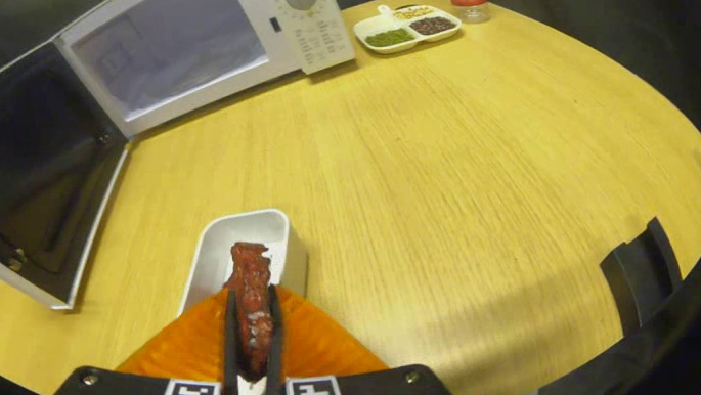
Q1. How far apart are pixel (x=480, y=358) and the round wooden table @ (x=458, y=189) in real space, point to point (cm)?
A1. 14.3cm

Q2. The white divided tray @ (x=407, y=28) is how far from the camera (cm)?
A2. 44.8cm

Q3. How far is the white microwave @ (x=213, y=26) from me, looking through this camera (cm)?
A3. 36.3cm

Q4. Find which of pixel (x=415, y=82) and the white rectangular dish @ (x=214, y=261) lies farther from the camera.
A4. pixel (x=415, y=82)

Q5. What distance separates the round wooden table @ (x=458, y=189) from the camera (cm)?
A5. 25.4cm

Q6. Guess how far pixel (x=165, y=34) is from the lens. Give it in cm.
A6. 35.3cm

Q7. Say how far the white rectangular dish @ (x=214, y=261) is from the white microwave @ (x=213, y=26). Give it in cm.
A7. 35.2cm

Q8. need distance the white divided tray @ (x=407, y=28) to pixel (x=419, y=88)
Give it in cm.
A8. 17.8cm

